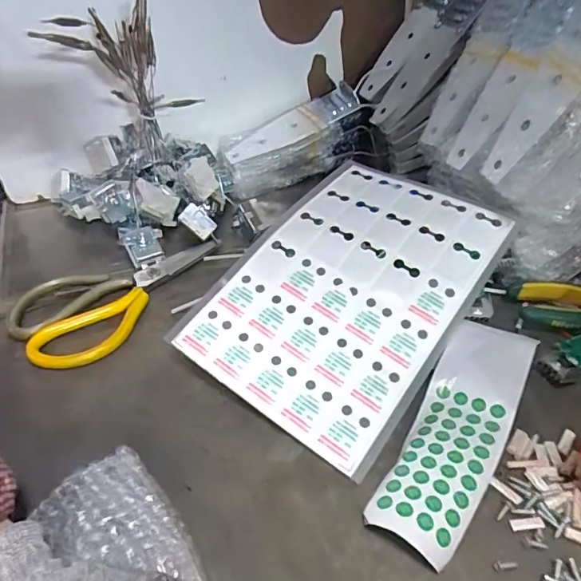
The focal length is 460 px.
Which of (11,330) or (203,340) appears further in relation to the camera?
(11,330)

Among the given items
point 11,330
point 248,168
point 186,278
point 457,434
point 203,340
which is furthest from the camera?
point 248,168

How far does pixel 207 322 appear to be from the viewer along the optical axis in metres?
0.365

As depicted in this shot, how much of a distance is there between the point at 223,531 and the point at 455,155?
1.226 feet

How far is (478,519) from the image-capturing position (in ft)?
0.925

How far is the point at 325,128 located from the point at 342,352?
31.9 centimetres

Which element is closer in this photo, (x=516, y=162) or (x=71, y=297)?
(x=516, y=162)

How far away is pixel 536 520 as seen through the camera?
0.283 meters

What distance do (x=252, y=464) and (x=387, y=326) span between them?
0.473 feet

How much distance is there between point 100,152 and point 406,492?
0.432 m

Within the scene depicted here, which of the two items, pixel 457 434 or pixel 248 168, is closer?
pixel 457 434

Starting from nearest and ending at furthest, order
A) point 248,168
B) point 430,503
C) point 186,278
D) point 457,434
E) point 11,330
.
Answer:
point 430,503 → point 457,434 → point 11,330 → point 186,278 → point 248,168

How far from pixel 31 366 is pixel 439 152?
1.377 ft

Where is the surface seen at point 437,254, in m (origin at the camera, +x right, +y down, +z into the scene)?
(0.122, -0.030, 0.383)

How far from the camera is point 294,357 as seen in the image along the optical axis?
0.352 meters

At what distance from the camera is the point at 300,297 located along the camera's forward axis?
14.81 inches

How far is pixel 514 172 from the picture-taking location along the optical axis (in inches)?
14.81

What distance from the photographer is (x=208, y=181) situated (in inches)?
18.76

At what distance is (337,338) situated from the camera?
358 mm

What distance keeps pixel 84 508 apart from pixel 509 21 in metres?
0.509

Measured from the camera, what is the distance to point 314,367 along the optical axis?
349 millimetres

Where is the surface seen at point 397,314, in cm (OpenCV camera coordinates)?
(8.5, 1.9, 36.3)

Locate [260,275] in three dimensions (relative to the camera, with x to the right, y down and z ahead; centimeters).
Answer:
(-2.5, -1.2, 38.6)
